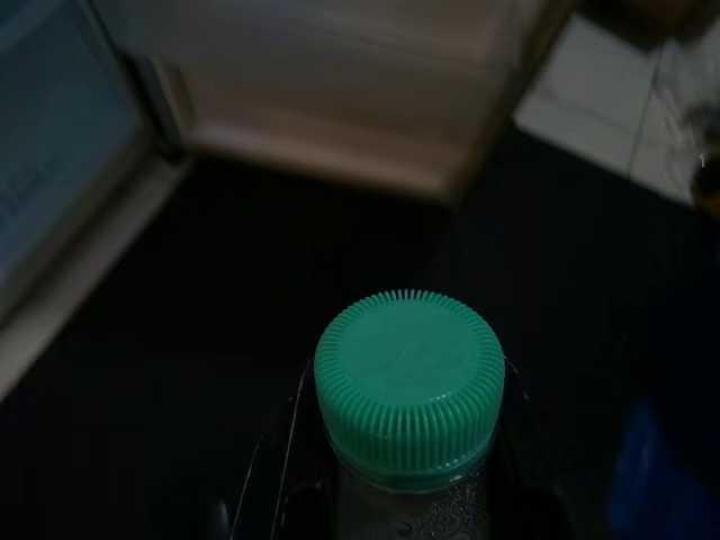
is the spot at (117, 92) nearer to camera compared to the spot at (702, 252)
Answer in JSON.
Answer:
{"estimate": true}
is the spot at (60, 231) nearer to camera compared to the spot at (608, 159)
Answer in JSON.
Answer:
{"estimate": true}
is the spot at (163, 84) nearer to camera compared to the spot at (683, 88)
Answer in JSON.
Answer:
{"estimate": true}
Tell me if the spot at (83, 308) is nearer to the camera than 1000 mm. Answer in JSON.
Answer:
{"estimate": true}
how far between the spot at (117, 92) and the spot at (60, 231)
[mm] Answer in JSON.
Answer:
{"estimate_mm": 220}
If I drew a straight line from the spot at (83, 308) to the spot at (608, 159), how long would it be? [mm] Answer in JSON.
Answer:
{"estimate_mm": 955}
